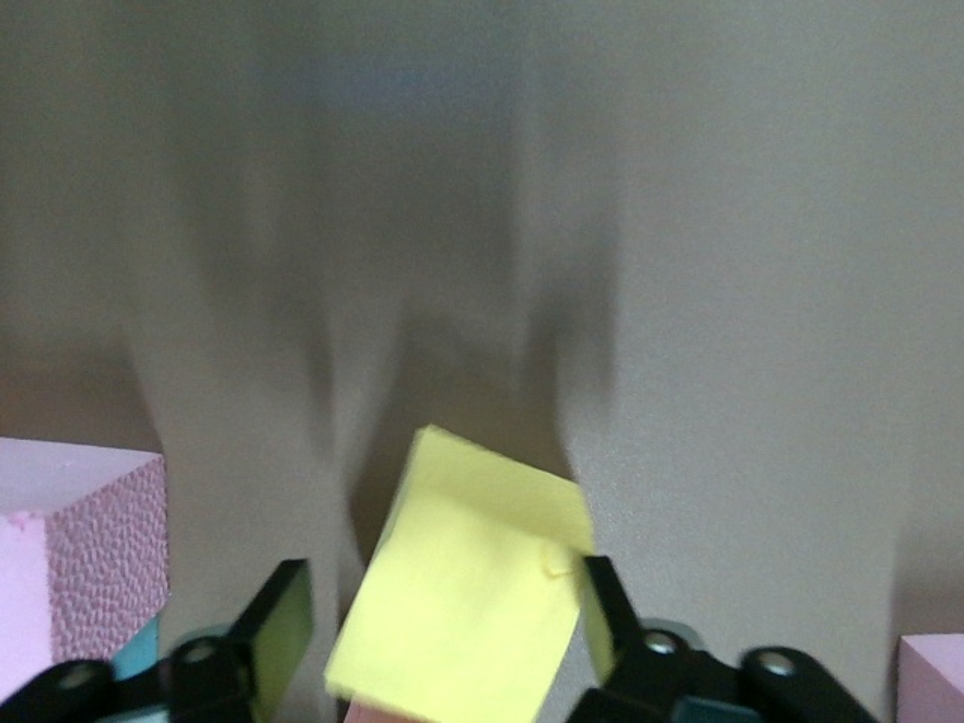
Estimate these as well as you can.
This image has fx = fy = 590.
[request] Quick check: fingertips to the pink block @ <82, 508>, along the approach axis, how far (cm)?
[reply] around 1.3 cm
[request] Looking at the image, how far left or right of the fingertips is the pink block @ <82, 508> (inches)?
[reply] 4.3 in left
